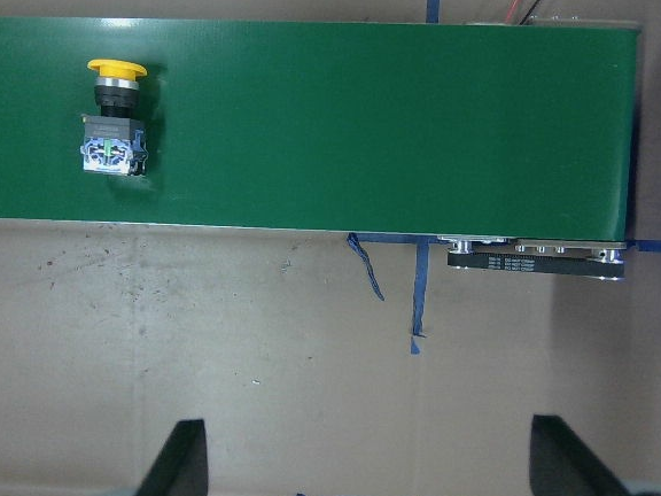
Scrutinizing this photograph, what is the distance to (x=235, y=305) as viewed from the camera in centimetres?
47.4

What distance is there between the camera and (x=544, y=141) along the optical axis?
0.382m

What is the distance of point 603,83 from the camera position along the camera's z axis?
377mm

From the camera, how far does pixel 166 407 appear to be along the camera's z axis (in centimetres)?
48.4

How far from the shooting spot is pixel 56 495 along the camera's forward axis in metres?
0.496

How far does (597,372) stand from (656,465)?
0.326 ft

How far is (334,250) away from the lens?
1.527 feet

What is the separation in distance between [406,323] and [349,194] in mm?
141

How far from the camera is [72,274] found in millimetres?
477

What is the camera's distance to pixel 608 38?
0.373m

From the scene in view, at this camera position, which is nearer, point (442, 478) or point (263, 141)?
point (263, 141)

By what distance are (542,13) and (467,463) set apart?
391mm

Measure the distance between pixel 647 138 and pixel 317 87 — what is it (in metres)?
0.283

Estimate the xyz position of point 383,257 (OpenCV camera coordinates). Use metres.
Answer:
(0.046, 0.008, 0.464)

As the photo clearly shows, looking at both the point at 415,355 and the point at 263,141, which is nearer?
the point at 263,141

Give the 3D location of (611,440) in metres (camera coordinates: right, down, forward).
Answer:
(0.245, 0.168, 0.470)

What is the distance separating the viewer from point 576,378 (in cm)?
46.7

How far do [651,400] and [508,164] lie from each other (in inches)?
10.09

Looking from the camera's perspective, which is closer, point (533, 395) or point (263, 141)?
point (263, 141)

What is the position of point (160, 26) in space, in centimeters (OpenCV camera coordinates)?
(-12.5, -16.2, 38.6)

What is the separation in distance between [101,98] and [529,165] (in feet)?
1.011
